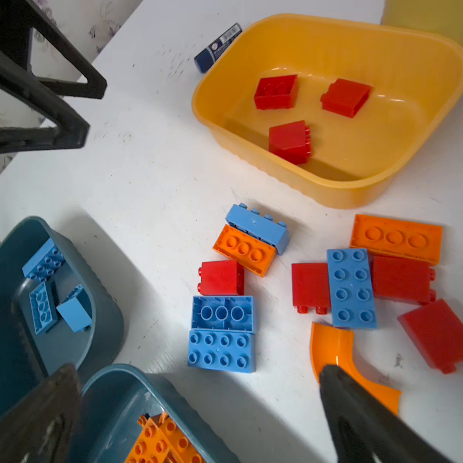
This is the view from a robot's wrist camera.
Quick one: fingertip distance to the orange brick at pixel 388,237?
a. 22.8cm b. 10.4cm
a
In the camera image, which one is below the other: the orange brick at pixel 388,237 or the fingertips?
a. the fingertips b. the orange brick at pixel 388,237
a
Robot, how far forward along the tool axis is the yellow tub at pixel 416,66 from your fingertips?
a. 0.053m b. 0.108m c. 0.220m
c
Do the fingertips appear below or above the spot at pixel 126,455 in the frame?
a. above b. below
a
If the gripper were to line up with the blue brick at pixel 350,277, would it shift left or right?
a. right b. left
a
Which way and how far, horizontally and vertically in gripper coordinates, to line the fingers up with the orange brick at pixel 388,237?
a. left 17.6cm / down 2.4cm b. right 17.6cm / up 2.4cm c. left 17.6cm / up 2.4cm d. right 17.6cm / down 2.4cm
d
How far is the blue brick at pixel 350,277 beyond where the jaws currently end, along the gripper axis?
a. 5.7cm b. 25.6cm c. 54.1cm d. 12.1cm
d
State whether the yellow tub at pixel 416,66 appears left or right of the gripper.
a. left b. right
b
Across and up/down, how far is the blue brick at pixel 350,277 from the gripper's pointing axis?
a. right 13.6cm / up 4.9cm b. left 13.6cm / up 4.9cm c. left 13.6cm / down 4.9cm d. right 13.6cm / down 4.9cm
d
